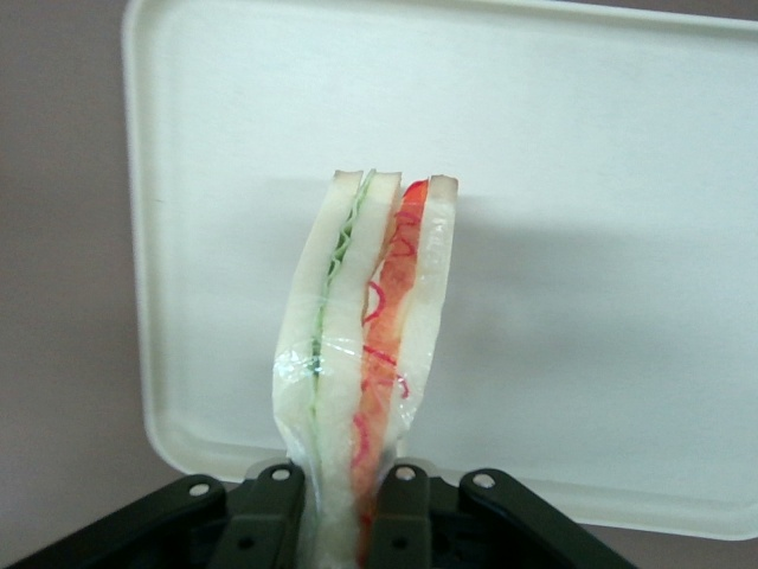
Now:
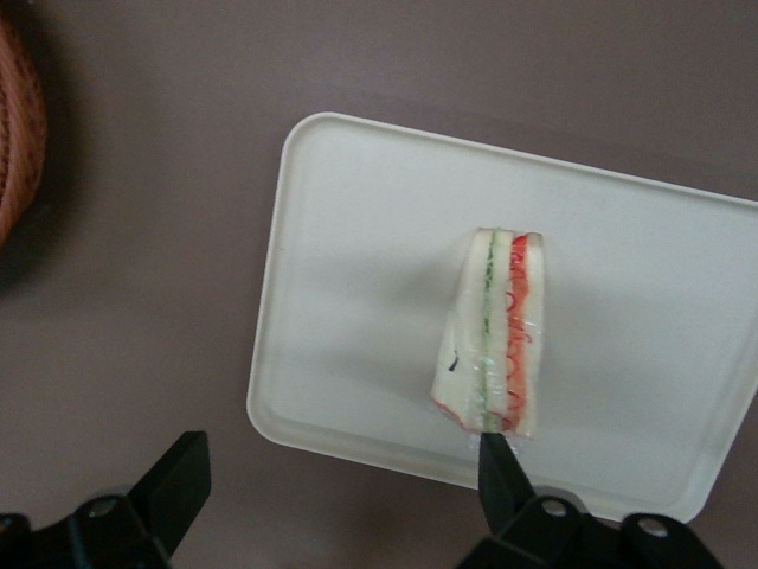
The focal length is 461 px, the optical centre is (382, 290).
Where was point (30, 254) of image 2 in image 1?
out of view
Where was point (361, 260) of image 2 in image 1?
[279, 205]
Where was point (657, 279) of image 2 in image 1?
[728, 185]
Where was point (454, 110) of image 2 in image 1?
out of view
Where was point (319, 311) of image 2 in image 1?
[229, 288]
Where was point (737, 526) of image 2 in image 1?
out of view
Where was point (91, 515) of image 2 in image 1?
on the gripper
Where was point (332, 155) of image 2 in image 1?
[208, 43]
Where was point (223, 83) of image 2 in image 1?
out of view
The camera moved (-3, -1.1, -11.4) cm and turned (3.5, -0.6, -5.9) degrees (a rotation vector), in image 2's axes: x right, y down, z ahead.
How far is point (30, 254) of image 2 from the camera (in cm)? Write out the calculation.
In image 1: out of view, so can't triangulate
Depth by eye ≈ 37.2 cm
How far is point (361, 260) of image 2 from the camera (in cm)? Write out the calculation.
In image 1: (279, 205)
Lens distortion: small
With the camera's turn undone = (279, 205) rotated by (-3.5, 0.6, 5.9) degrees = (293, 224)
Shift in x = 293 − 361 = -68 px
Pixels from centre = 293 − 382 = -89 px
Depth = (focal length × move right − pixels from centre × move ahead) ÷ shift = (461 × (-3) − (-89) × (-11.4)) ÷ (-68) = (-1383 − 1014.6) ÷ (-68) = -2397.6 ÷ (-68) = 35.3 cm
